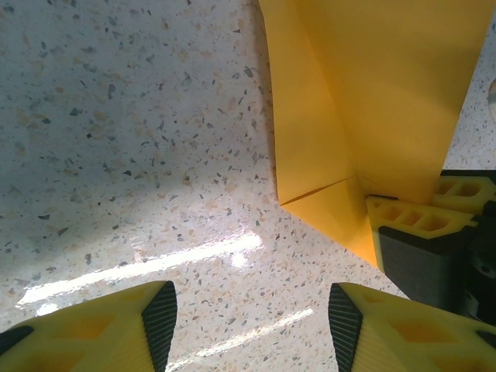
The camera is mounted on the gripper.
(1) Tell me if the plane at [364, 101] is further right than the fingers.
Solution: Yes
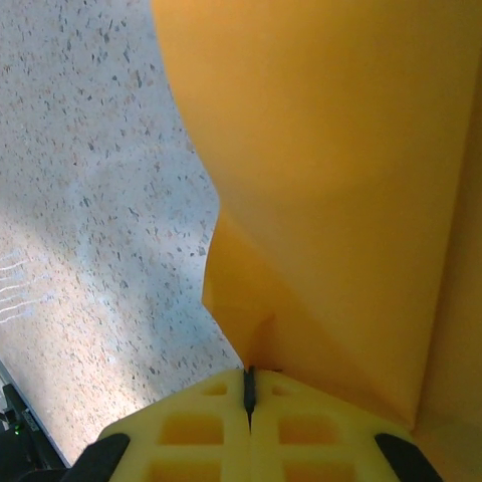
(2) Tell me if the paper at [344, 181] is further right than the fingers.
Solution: Yes
